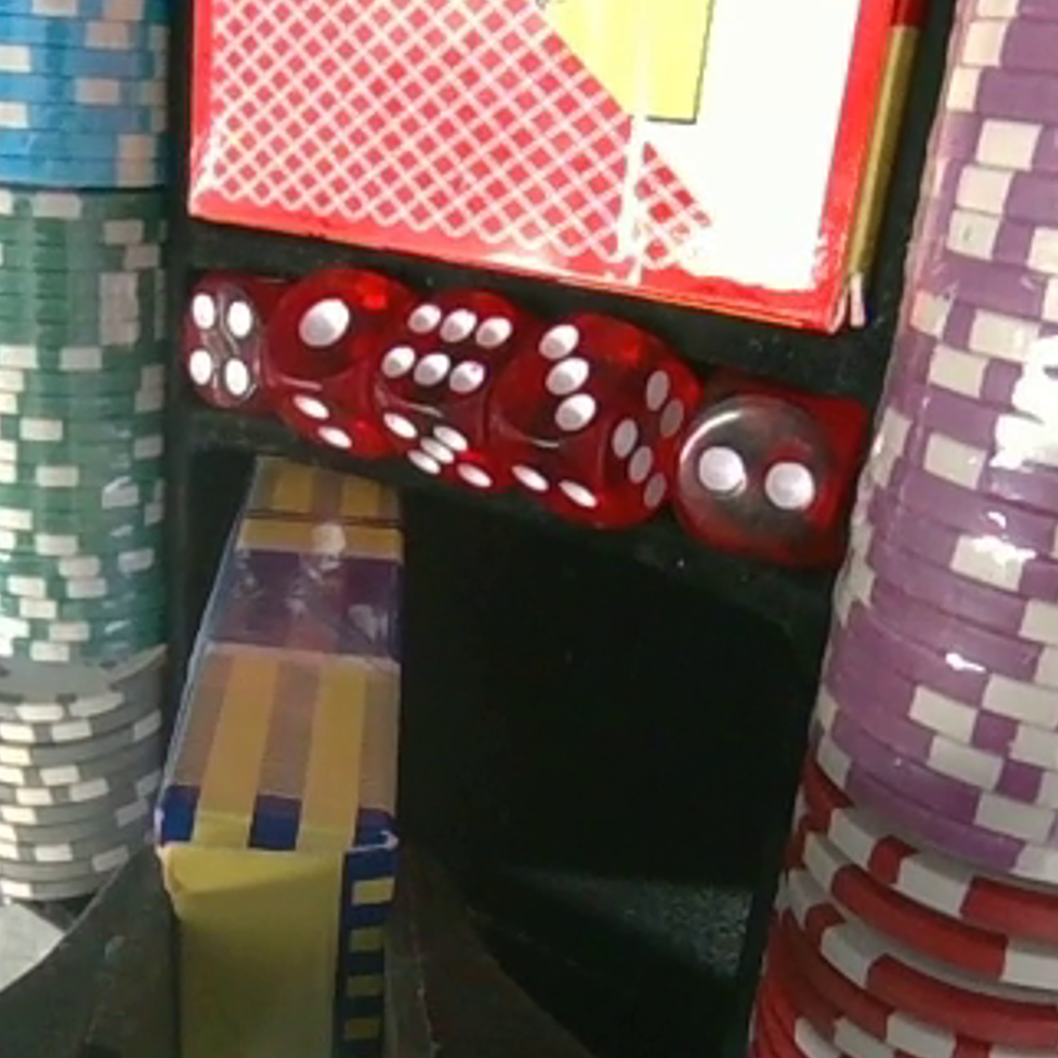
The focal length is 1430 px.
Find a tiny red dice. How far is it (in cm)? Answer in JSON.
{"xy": [231, 303], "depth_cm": 18.8}
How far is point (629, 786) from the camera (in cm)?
19.1
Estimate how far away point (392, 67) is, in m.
0.160
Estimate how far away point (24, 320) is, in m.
0.193
